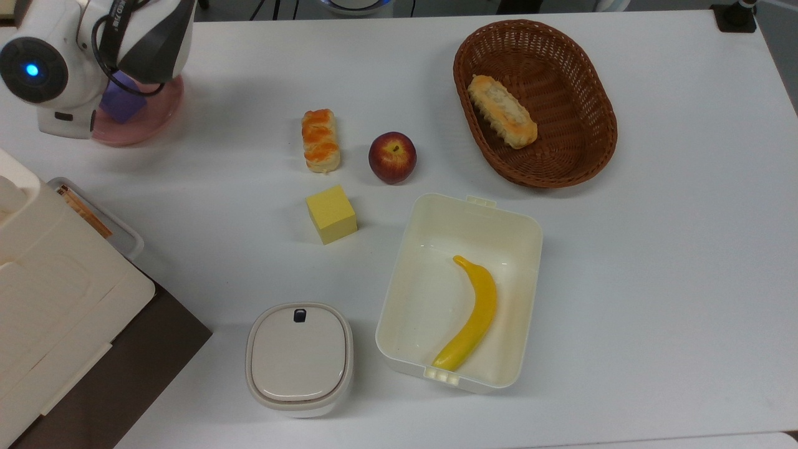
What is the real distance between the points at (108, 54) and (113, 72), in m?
0.226
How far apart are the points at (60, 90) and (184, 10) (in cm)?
16.9
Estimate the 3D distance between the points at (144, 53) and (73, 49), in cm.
7.4
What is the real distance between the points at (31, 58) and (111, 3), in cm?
10.8
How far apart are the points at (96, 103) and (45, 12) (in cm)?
16.2
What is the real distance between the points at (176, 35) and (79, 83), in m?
0.123
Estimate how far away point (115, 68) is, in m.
0.871
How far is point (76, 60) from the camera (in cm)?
63.5
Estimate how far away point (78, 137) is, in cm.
76.9
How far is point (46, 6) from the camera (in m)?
0.613
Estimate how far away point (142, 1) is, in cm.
66.0
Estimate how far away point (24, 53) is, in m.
0.597
